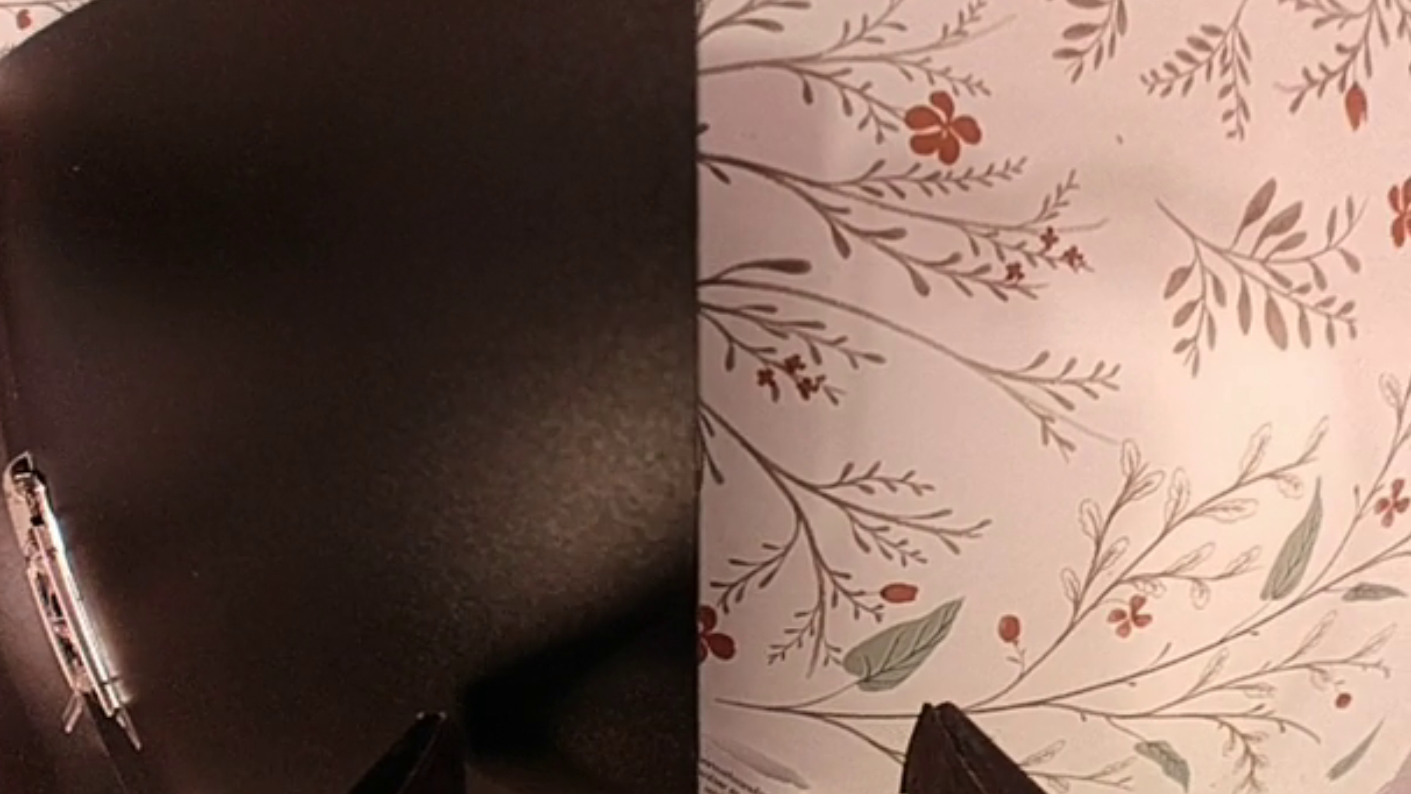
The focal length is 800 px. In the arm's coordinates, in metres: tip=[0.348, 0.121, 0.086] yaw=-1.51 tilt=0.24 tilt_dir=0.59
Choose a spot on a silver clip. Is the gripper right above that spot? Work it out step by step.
Silver clip: pixel (29, 522)
Where the gripper would land: (729, 499)
Offset right in the image ≈ -0.216 m
Offset up in the image ≈ -0.021 m
Image right, in the arm's axes = (cos(yaw), sin(yaw)) = (cos(-1.51), sin(-1.51)) = (0.061, -0.998)
Image up, in the arm's axes = (-sin(yaw), cos(yaw)) = (0.998, 0.061)
Move = offset right × image right + offset up × image up = -0.216 × (0.061, -0.998) + (-0.021) × (0.998, 0.061) = (-0.034, 0.214) m
Goal = tip + move = (0.348, 0.121) + (-0.034, 0.214) = (0.314, 0.335) m
Length of the move = √((-0.034)² + 0.214²) = 0.217 m
Lined up (within 0.02 m)? 0.217 ≥ 0.02, so no
